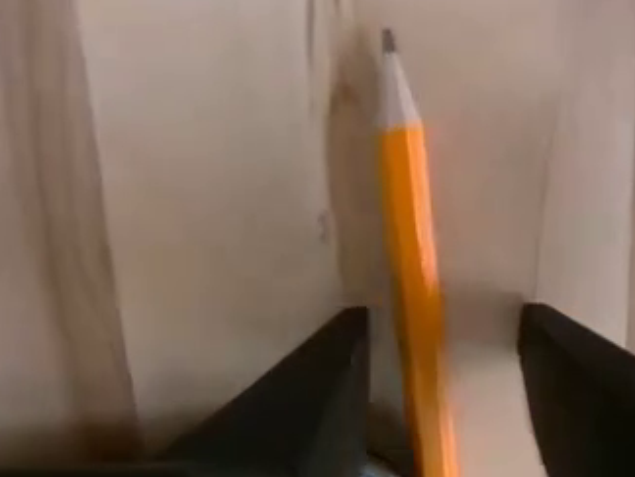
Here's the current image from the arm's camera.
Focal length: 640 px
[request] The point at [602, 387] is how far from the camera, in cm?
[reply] 7.0 cm
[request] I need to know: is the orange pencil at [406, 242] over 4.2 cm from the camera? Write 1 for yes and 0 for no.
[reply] 1
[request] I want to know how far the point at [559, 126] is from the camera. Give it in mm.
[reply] 94 mm
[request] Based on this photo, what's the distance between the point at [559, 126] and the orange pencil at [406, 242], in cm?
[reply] 3.0 cm
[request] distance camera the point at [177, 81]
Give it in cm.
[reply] 10.1 cm
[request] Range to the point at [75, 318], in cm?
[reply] 11.4 cm
